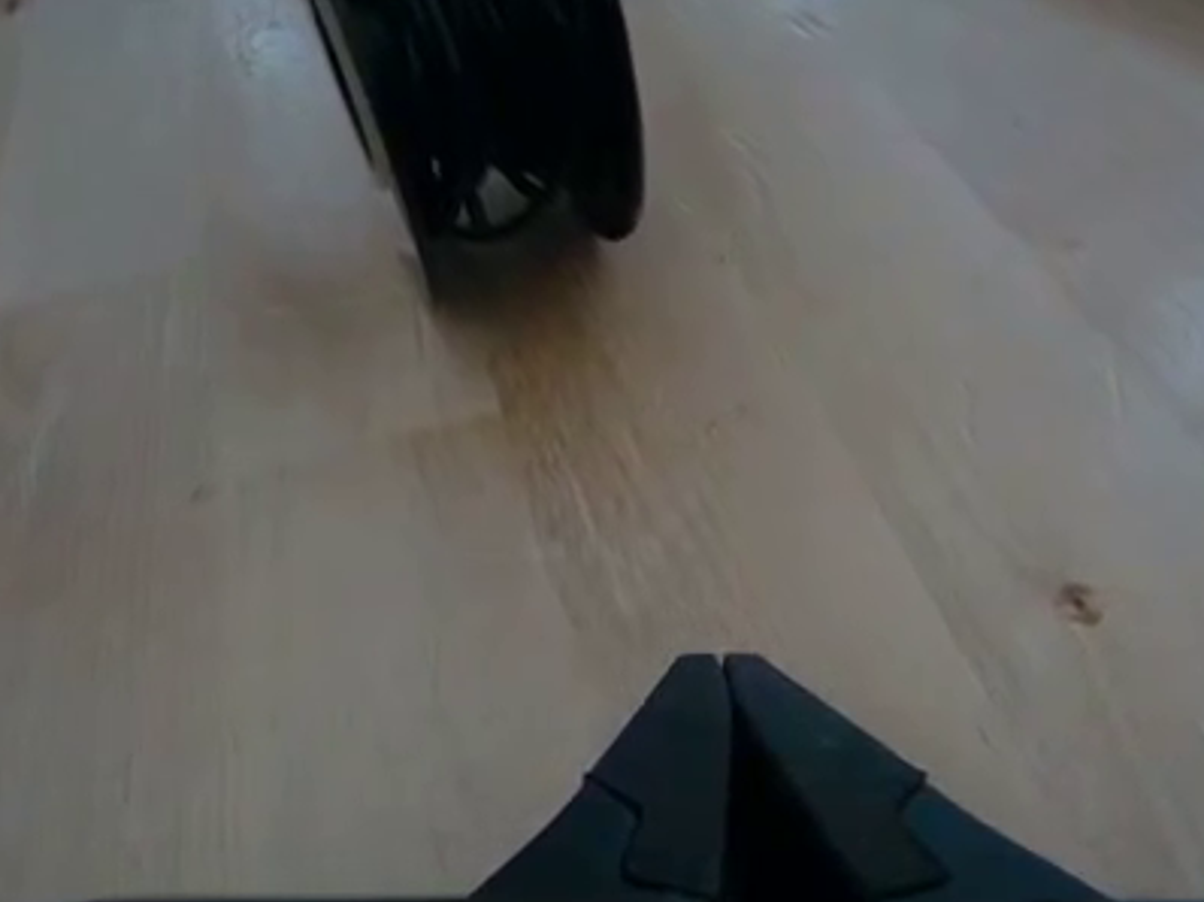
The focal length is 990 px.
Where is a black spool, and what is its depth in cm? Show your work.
Pixel: (482, 65)
Edge pixels: (359, 124), (634, 85)
Size in pixels = √((634 - 359)² + (124 - 85)²) = 278 px
Physical size ≈ 4.0 cm
Depth = focal length · physical size / size in pixels = 990 · 4.0 / 278 = 14.2 cm
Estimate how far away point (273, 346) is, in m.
0.162
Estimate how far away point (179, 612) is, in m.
0.131
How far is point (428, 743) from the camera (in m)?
0.116
